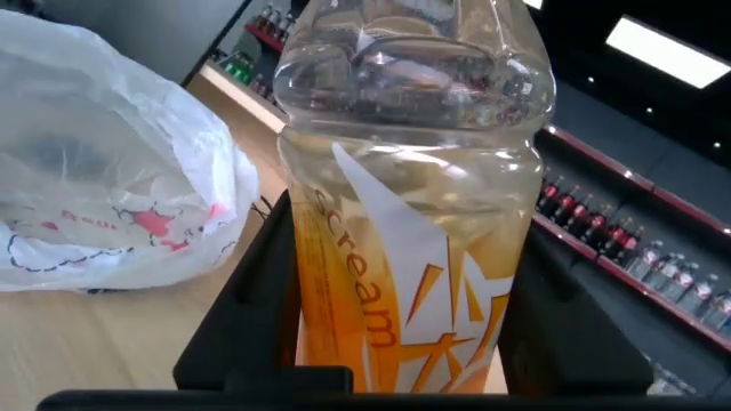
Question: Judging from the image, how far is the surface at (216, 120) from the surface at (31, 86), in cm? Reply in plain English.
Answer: The segment joining the surface at (216, 120) and the surface at (31, 86) has a length of 17.5 centimetres.

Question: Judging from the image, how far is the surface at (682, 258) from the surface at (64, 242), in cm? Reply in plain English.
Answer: The segment joining the surface at (682, 258) and the surface at (64, 242) has a length of 199.4 centimetres.

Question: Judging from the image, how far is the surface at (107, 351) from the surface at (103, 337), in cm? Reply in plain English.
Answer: The segment joining the surface at (107, 351) and the surface at (103, 337) has a length of 1.4 centimetres.

